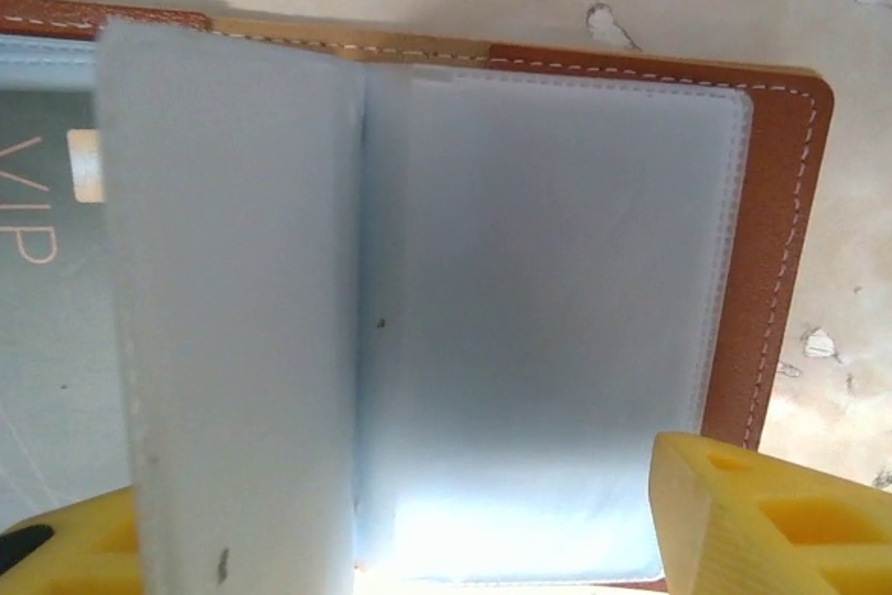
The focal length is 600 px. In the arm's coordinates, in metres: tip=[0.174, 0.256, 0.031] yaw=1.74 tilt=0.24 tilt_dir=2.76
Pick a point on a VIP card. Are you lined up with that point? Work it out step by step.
VIP card: at (38, 232)
Going straight down, the gripper lands at: (483, 428)
Error right in the picture: about -0.069 m
Error up in the picture: about 0.035 m
Picture right, in the arm's axes = (cos(yaw), sin(yaw)) = (cos(1.74), sin(1.74)) = (-0.168, 0.986)
Picture up, in the arm's axes = (-sin(yaw), cos(yaw)) = (-0.986, -0.168)
Move = error right * picture right + error up * picture up = -0.069 * (-0.168, 0.986) + 0.035 * (-0.986, -0.168) = (-0.023, -0.074) m
Goal = tip + move = (0.174, 0.256) + (-0.023, -0.074) = (0.151, 0.182) m
Distance to move = sqrt((-0.023)^2 + (-0.074)^2) = 0.077 m
Lined up (within 0.02 m)? 0.077 >= 0.02, so no
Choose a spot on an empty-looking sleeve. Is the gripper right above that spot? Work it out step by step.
Empty-looking sleeve: at (548, 323)
Going straight down, the gripper lands at: (483, 428)
Error right in the picture: about 0.011 m
Error up in the picture: about 0.018 m
Picture right, in the arm's axes = (cos(yaw), sin(yaw)) = (cos(1.74), sin(1.74)) = (-0.168, 0.986)
Picture up, in the arm's axes = (-sin(yaw), cos(yaw)) = (-0.986, -0.168)
Move = error right * picture right + error up * picture up = 0.011 * (-0.168, 0.986) + 0.018 * (-0.986, -0.168) = (-0.020, 0.008) m
Goal = tip + move = (0.174, 0.256) + (-0.020, 0.008) = (0.154, 0.264) m
Distance to move = sqrt((-0.020)^2 + 0.008^2) = 0.022 m
Lined up (within 0.02 m)? 0.022 >= 0.02, so no
